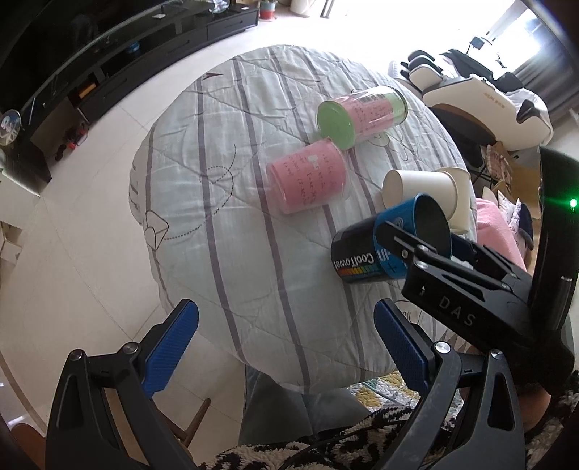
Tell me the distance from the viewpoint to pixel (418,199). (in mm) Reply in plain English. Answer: About 157 millimeters.
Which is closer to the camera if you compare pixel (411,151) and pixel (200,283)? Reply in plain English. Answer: Pixel (200,283) is closer.
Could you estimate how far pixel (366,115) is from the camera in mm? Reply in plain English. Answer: Roughly 218 millimeters.
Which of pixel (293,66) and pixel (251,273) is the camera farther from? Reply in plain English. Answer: My answer is pixel (293,66).
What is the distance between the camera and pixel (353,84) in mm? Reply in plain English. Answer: Somewhere near 306 millimeters.
